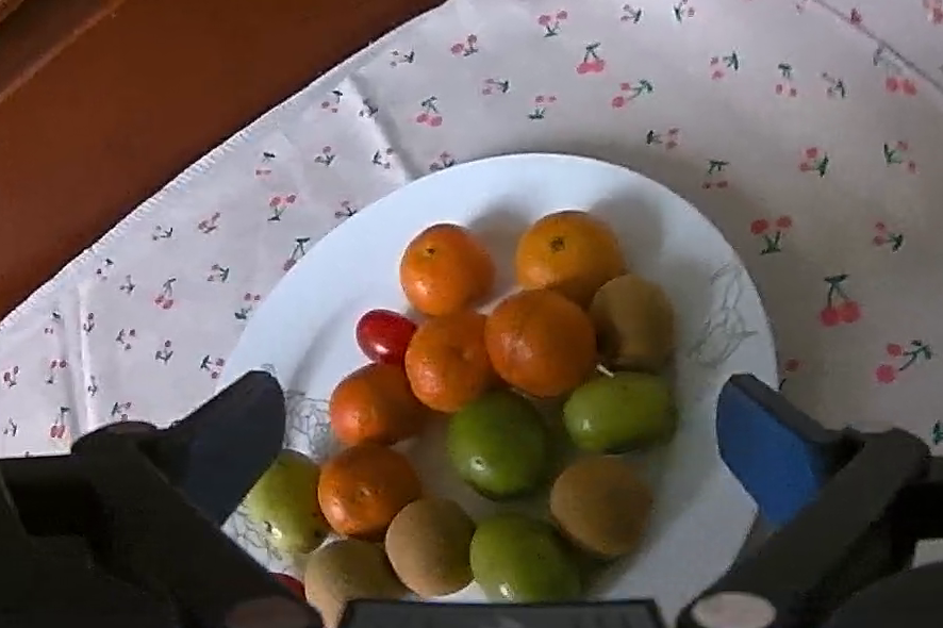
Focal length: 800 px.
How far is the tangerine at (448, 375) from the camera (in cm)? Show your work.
True size ≈ 3.0 cm
Endpoints: (442, 316), (453, 412)
Size in the image = √((453 - 442)² + (412 - 316)²) = 97 px
Distance from the camera = focal length × true size / size in the image = 800 × 3.0 / 97 = 24.7 cm
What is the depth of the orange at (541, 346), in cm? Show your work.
True size ≈ 3.1 cm
Endpoints: (541, 288), (541, 398)
Size in the image = 398 - 288 = 110 px
Distance from the camera = focal length × true size / size in the image = 800 × 3.1 / 110 = 22.5 cm
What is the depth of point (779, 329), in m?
0.231
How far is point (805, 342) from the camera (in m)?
0.225
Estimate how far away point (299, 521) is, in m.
0.228
